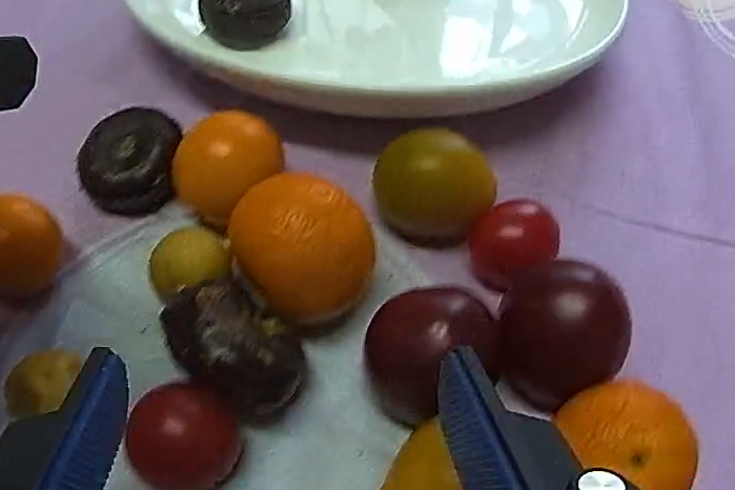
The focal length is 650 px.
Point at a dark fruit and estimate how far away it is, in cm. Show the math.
Pixel: (419, 326)
Edge pixels: (372, 381), (489, 310)
Span in the image = √((489 - 372)² + (381 - 310)²) = 137 px
Real span ≈ 3.6 cm
Depth = focal length · real span / span in the image = 650 · 3.6 / 137 = 17.1 cm
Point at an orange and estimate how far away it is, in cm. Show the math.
Pixel: (302, 241)
Edge pixels: (254, 186), (355, 305)
Span in the image = √((355 - 254)² + (305 - 186)²) = 156 px
Real span ≈ 4.5 cm
Depth = focal length · real span / span in the image = 650 · 4.5 / 156 = 18.8 cm
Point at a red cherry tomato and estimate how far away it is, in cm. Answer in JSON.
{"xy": [518, 236], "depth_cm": 19.4}
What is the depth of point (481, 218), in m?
0.20
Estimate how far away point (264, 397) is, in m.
0.16
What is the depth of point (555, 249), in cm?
19.6
